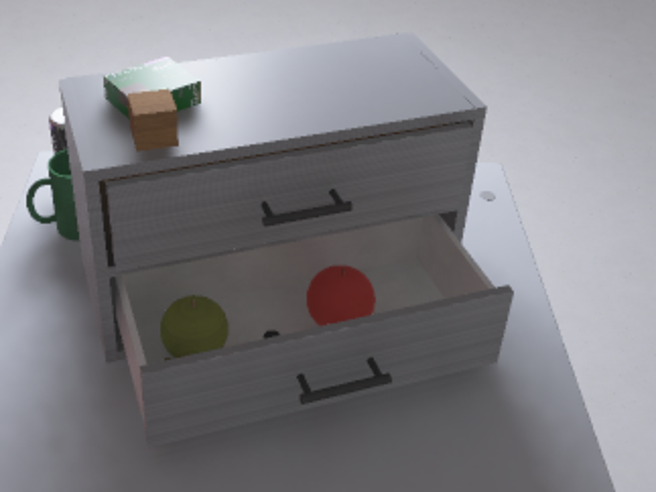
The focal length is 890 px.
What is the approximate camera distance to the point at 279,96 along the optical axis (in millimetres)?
1020

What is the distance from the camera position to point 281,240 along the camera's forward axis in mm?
1042

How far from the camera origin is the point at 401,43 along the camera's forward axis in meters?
1.139

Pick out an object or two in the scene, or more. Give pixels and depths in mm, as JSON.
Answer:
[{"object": "cube", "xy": [153, 118], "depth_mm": 899}]

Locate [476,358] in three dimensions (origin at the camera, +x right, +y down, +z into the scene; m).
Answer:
(0.171, 0.129, 1.065)

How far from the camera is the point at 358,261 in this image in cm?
118.3

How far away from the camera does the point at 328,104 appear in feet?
3.319

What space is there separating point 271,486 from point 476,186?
2.049 ft

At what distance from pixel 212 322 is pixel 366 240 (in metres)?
0.255

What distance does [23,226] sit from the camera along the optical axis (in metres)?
1.244

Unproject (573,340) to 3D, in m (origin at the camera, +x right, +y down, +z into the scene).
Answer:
(0.575, 0.218, 2.171)

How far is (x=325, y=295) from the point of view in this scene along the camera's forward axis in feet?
3.462

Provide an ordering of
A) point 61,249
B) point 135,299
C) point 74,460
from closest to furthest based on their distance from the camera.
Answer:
1. point 74,460
2. point 135,299
3. point 61,249

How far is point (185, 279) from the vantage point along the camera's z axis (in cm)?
109.4

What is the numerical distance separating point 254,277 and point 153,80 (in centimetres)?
29.3

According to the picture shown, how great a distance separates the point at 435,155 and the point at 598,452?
1.206ft

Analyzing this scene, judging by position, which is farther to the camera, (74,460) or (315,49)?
(315,49)
